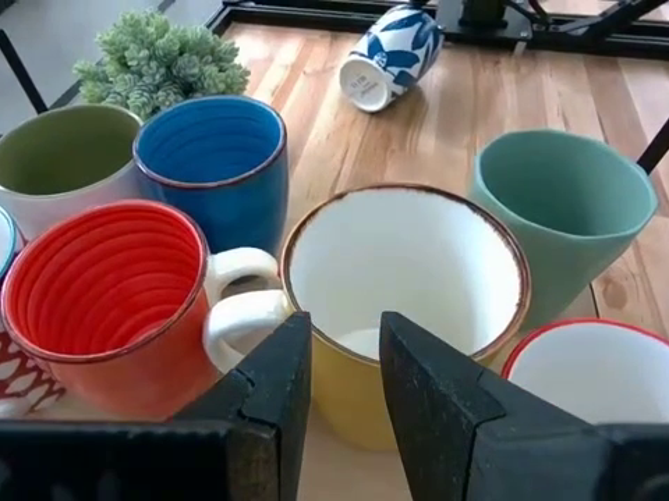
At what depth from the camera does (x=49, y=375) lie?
0.770ft

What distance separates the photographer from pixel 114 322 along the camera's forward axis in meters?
0.237

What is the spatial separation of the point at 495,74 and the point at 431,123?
146mm

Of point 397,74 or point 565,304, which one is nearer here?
point 565,304

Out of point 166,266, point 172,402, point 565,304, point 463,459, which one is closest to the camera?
point 463,459

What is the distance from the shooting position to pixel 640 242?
1.330 ft

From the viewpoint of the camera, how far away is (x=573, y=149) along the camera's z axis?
268 millimetres

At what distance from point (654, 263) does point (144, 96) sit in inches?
17.22

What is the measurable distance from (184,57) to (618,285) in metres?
0.395

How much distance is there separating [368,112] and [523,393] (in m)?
0.500

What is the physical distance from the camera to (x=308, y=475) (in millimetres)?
233

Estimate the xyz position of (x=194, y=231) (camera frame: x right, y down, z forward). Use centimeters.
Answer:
(-6.3, -0.8, 20.1)

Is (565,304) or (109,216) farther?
(565,304)

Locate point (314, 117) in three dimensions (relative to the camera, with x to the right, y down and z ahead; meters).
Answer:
(-0.024, -0.154, 0.524)

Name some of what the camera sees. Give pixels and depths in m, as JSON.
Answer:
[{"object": "red mug", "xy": [112, 313], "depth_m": 0.233}, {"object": "yellow mug", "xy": [418, 258], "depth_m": 0.211}]

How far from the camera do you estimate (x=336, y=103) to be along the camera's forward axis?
544 mm

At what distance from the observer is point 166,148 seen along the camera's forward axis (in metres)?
0.272

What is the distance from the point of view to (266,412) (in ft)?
0.198
